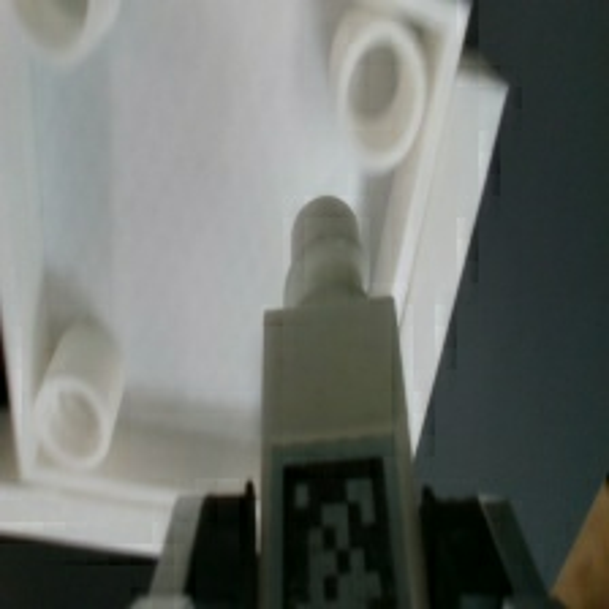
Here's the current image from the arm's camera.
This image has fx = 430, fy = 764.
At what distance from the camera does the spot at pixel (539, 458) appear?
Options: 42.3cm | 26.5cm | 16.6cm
26.5cm
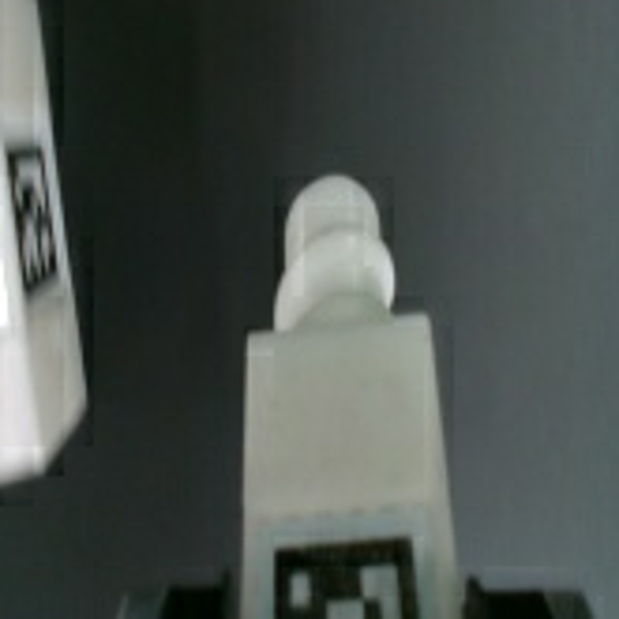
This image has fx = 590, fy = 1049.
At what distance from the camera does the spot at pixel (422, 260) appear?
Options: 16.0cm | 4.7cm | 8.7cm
16.0cm
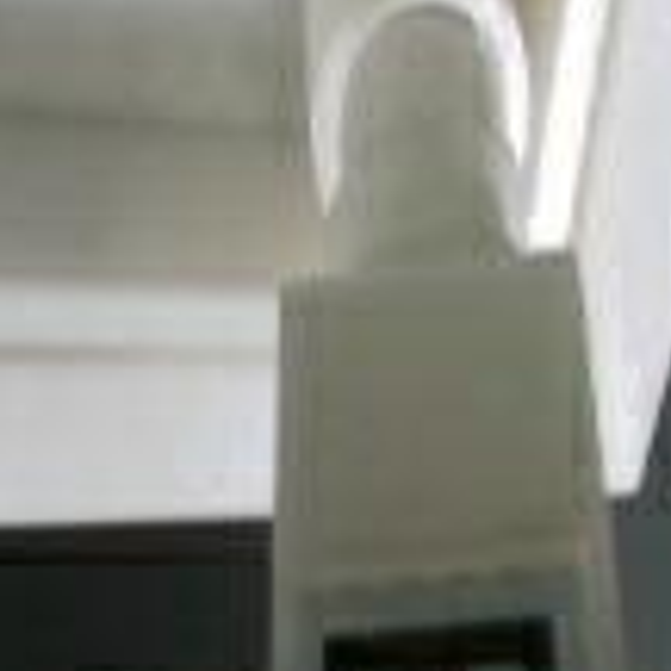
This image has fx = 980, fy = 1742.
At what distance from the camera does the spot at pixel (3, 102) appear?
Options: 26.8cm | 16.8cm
16.8cm
